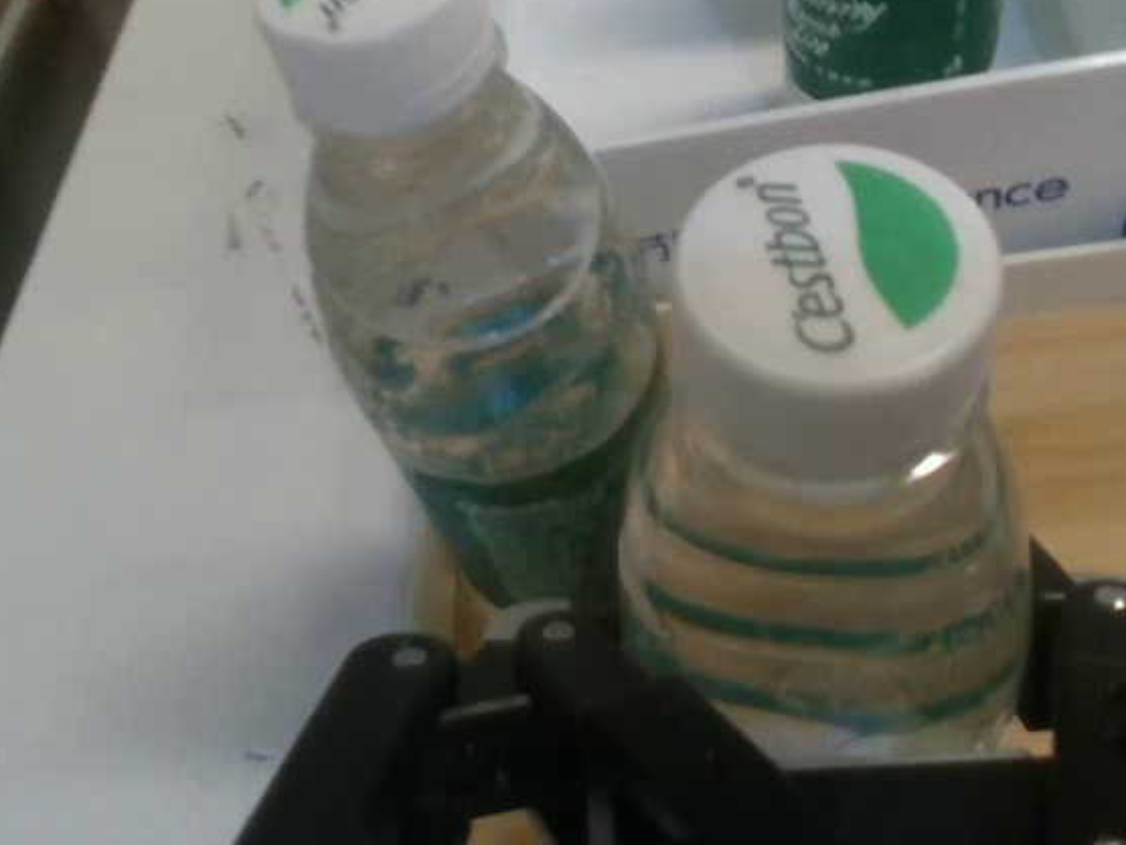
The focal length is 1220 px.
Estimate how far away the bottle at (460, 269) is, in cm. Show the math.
Actual span ≈ 5.4 cm
Endpoints: (325, 326), (611, 207)
Apparent span = √((611 - 325)² + (326 - 207)²) = 310 px
Depth = focal length × actual span / apparent span = 1220 × 5.4 / 310 = 21.3 cm
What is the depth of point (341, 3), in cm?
17.0
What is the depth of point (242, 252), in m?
0.414
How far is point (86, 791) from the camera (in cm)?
31.3
